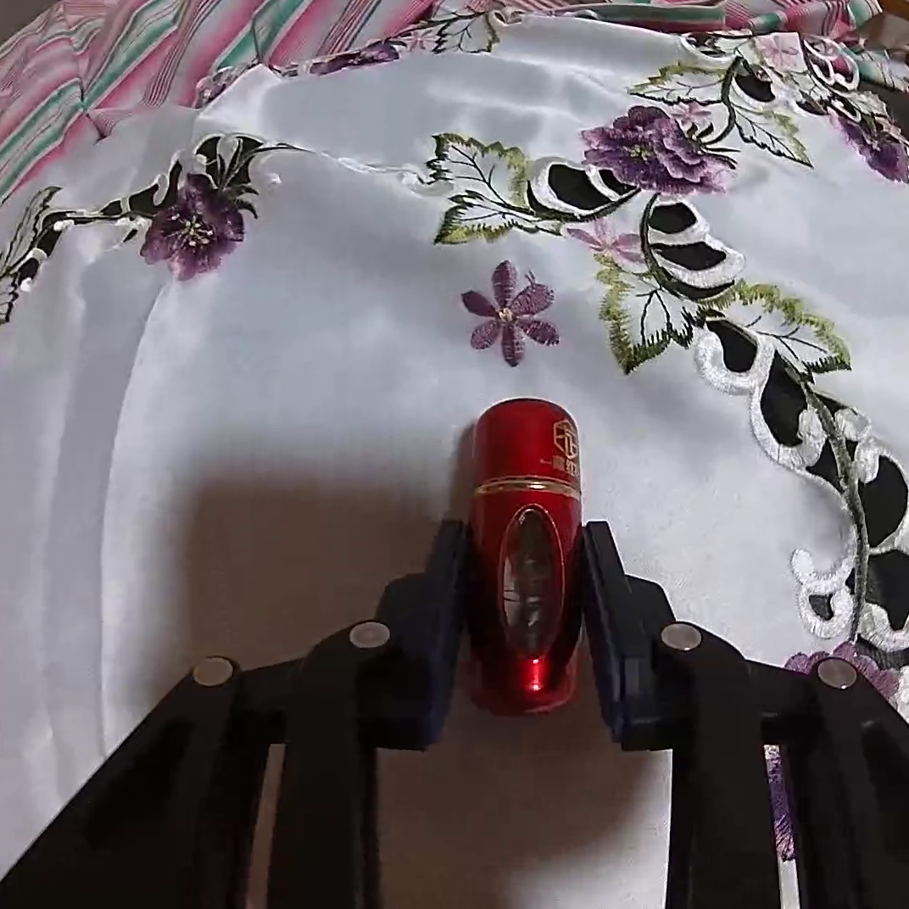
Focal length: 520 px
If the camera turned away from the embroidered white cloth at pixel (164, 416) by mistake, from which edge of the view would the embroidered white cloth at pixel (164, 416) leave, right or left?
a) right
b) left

b

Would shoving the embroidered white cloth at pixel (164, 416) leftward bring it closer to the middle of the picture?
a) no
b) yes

a

